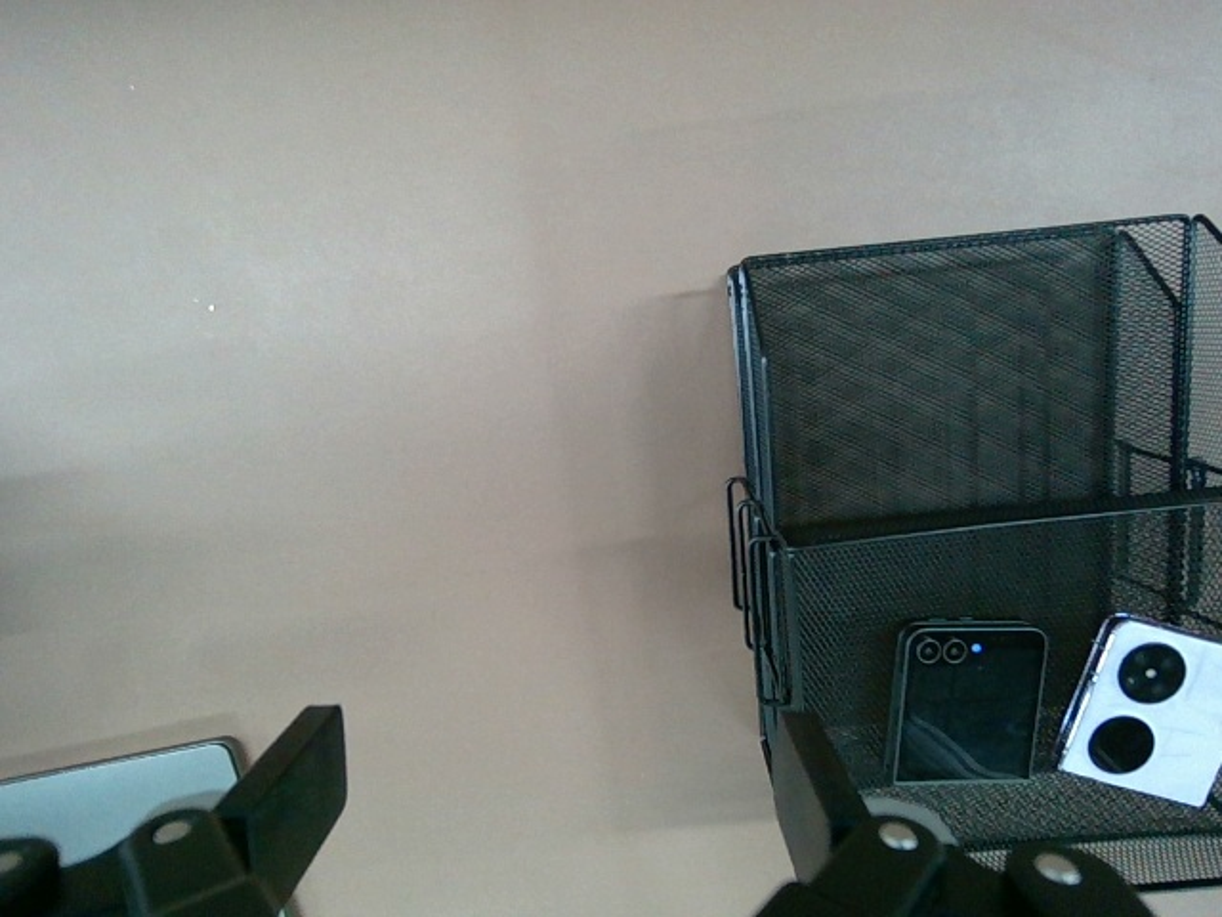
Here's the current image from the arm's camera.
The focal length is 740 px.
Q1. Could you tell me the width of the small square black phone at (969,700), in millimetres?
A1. Roughly 76 millimetres.

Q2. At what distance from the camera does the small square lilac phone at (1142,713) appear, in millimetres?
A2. The depth is 371 millimetres.

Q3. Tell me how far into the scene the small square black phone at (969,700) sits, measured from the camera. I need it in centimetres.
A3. 37.2 centimetres, roughly.

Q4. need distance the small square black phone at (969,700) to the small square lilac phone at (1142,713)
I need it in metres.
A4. I'd say 0.089 metres.

